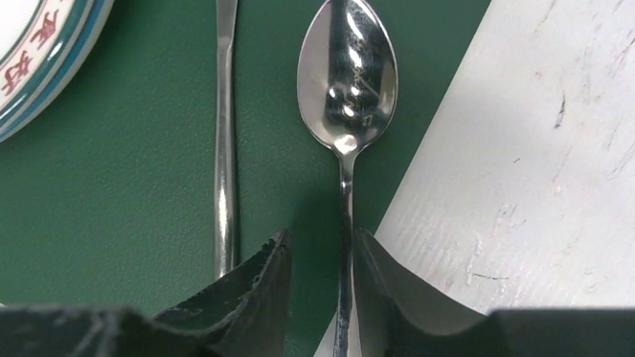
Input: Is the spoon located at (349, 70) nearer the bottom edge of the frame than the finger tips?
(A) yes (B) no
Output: (B) no
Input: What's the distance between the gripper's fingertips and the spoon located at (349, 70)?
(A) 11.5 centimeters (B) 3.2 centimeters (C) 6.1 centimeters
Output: (C) 6.1 centimeters
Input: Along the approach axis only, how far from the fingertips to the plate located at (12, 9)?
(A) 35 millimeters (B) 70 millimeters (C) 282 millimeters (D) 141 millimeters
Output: (B) 70 millimeters
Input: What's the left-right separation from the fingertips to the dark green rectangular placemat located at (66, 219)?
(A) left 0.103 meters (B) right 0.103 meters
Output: (A) left 0.103 meters
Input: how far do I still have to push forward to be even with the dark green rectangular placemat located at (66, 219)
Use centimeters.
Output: 1.5 centimeters
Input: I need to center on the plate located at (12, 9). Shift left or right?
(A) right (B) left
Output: (B) left
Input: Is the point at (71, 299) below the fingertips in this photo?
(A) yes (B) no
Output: (A) yes
